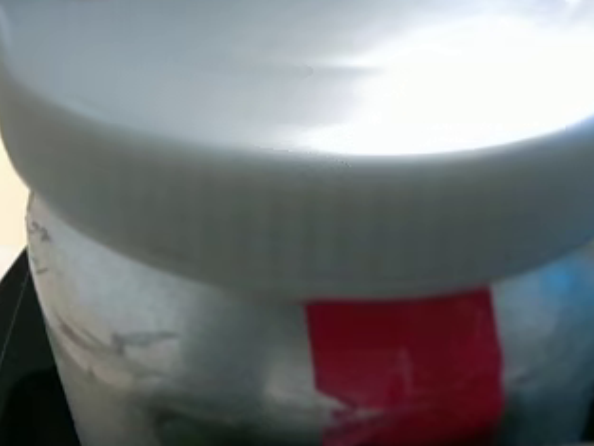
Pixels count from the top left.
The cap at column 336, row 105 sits 53mm from the camera.
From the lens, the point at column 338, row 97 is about 54mm away.
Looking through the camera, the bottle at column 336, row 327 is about 59mm away.
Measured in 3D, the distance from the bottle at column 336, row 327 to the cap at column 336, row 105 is 17mm.
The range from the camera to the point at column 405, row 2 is 63mm.
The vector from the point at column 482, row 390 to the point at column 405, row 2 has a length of 33mm.
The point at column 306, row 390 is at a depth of 61mm.
